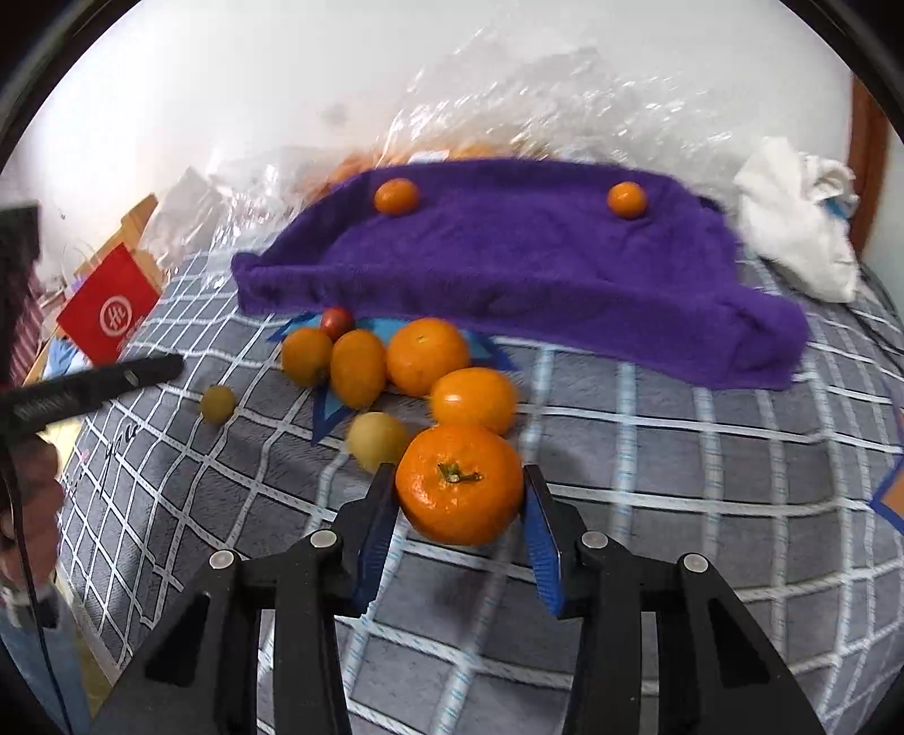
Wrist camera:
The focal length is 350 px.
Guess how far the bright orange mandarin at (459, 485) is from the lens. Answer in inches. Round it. Depth: 4 inches.
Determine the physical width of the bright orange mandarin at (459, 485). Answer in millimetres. I'd say 39 millimetres.
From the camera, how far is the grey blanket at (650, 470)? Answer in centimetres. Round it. The depth is 13 centimetres.
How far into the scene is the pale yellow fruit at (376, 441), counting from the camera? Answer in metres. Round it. 0.14 metres from the camera.
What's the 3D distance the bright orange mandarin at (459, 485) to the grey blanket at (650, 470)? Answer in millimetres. I'd say 87 millimetres.
